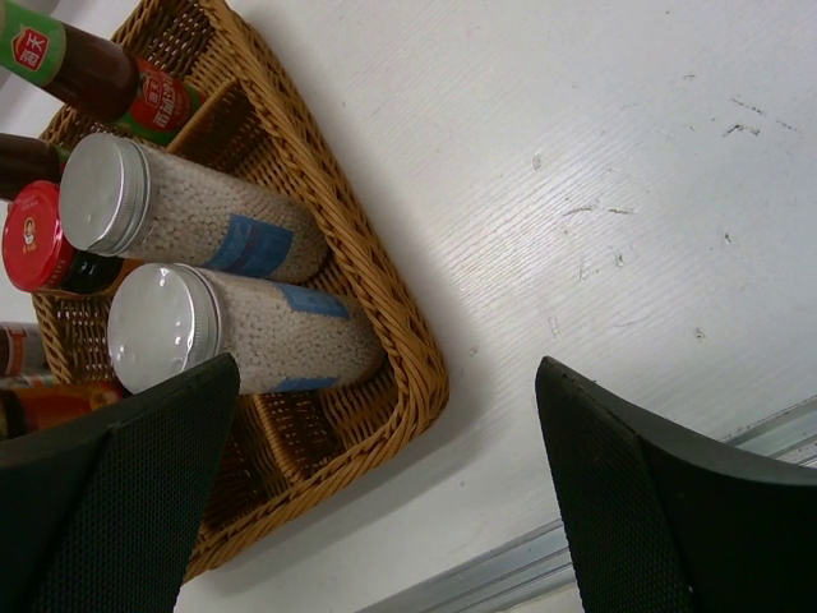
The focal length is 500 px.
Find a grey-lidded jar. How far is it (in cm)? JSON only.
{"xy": [134, 201], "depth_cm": 22.7}
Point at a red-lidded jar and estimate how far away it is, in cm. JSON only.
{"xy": [41, 261], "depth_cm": 28.0}
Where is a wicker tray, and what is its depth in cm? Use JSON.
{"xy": [296, 447], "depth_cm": 30.5}
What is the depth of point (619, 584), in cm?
9.4
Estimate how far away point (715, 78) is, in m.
0.26
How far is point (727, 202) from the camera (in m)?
0.25
